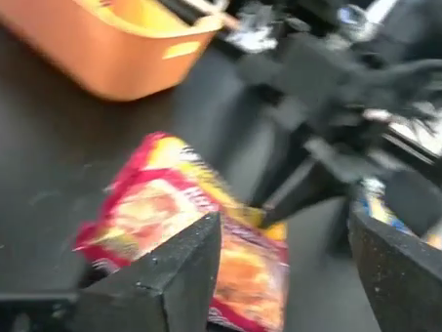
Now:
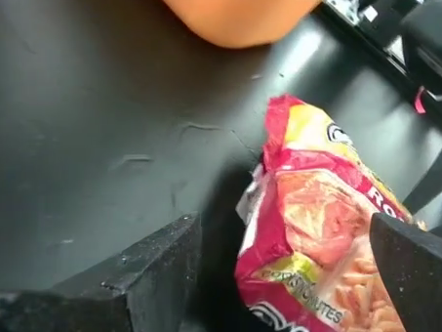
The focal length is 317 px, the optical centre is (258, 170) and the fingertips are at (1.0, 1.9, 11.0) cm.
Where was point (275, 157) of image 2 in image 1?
[132, 177]
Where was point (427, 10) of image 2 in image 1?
[247, 63]
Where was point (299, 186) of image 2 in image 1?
[138, 191]
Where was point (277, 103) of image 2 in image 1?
[146, 139]
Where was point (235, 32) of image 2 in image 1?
[129, 91]
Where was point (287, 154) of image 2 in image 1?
[140, 173]
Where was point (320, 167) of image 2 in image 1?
[158, 178]
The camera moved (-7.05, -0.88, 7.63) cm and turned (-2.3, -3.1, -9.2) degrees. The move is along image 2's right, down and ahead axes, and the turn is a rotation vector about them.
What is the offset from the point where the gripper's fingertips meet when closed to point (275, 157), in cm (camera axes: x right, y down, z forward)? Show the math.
Same point in image 1: (132, 177)
Lens distortion: small
Without the rotation = (132, 177) rotated by (2.3, 3.1, 9.2) degrees = (153, 146)
Parallax in x = 153 - 275 = -122 px
Pixels from centre = 153 - 258 = -105 px
Depth = (focal length * move right - pixels from centre * move ahead) / parallax = (317 * (-7.05) - (-105) * 7.63) / (-122) = (-2234.85 - (-801.15)) / (-122) = -1433.7 / (-122) = 11.8 cm
Right of the camera = (x - centre x) * depth / focal length = (275 - 258) * 11.8 / 317 = 0.6 cm
Down from the camera = (y - centre y) * depth / focal length = (157 - 170) * 11.8 / 317 = -0.5 cm
Offset = (right, down, depth) - fingertips = (0.6, -0.5, 11.8) - (1.0, 1.9, 11.0) = (-0.4, -2.4, 0.8) cm
If I closed now, would that point be between the fingertips? no
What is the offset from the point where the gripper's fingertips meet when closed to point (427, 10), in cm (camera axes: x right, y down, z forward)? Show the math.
Same point in image 1: (247, 63)
Lens distortion: small
Without the rotation = (247, 63) rotated by (2.3, 3.1, 9.2) degrees = (283, 50)
Parallax in x = 283 - 427 = -144 px
Pixels from centre = 283 - 258 = 25 px
Depth = (focal length * move right - pixels from centre * move ahead) / parallax = (317 * (-7.05) - 25 * 7.63) / (-144) = (-2234.85 - 190.75) / (-144) = -2425.6 / (-144) = 16.8 cm
Right of the camera: about 9.1 cm
Down from the camera: about -8.6 cm
Offset = (right, down, depth) - fingertips = (9.1, -8.6, 16.8) - (1.0, 1.9, 11.0) = (8.1, -10.5, 5.8) cm
If I closed now, would that point be between the fingertips? no
